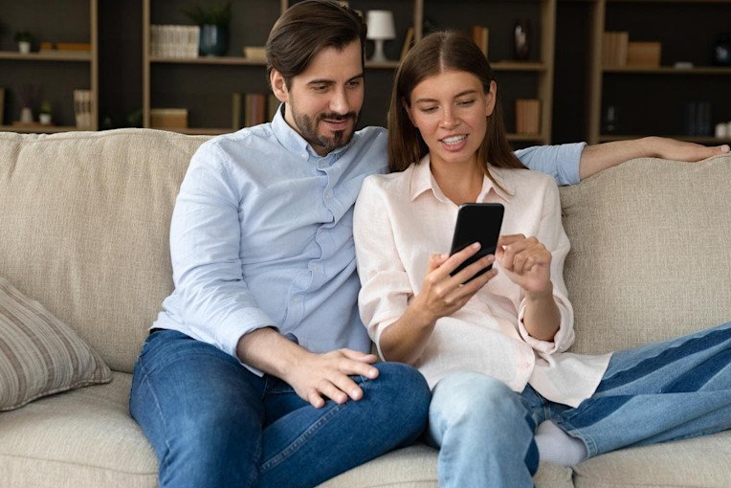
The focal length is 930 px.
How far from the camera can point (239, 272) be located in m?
1.77

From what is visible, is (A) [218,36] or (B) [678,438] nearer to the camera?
(B) [678,438]

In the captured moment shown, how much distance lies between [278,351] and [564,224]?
77cm

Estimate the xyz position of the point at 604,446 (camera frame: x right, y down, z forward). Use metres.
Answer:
(0.39, 0.33, 1.56)

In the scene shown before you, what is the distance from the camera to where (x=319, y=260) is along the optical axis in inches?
72.3

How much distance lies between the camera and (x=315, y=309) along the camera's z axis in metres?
1.81

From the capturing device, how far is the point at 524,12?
5597 mm

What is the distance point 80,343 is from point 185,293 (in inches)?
10.1

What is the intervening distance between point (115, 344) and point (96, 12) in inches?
140

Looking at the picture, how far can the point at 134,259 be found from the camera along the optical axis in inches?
76.8

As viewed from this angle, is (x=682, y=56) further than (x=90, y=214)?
Yes

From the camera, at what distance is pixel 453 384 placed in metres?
1.49

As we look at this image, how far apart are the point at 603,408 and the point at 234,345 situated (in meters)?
0.65

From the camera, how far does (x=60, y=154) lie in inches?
80.8

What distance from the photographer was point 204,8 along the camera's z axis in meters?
5.36

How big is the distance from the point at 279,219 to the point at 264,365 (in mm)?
355

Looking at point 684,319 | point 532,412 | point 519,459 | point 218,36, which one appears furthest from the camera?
point 218,36

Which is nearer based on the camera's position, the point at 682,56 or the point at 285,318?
the point at 285,318

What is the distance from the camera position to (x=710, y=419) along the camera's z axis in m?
1.61

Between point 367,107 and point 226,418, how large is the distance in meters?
4.28

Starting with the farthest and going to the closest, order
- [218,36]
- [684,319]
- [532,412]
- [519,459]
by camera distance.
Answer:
[218,36] → [684,319] → [532,412] → [519,459]

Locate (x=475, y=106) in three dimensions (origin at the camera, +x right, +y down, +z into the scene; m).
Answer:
(0.21, -0.27, 1.82)

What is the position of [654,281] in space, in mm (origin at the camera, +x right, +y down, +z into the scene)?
(599, 78, 1941)
